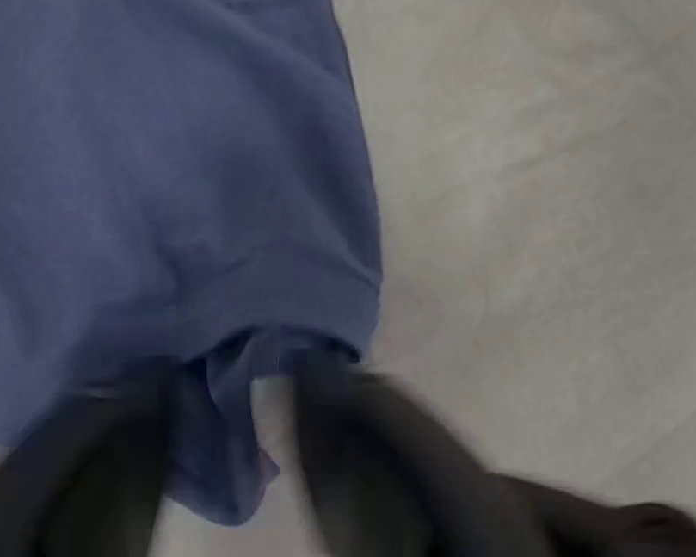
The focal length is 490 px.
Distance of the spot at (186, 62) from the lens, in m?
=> Roughly 0.197 metres from the viewpoint.
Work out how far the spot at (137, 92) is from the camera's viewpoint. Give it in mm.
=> The spot at (137, 92) sits about 190 millimetres away.
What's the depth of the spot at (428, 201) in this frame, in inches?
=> The camera is 6.6 inches from the spot at (428, 201).
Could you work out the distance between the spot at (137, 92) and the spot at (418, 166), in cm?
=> Close to 12.7 centimetres.
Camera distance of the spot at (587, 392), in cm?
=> It's 15.5 centimetres away.
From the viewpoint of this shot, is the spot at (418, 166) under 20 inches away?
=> yes
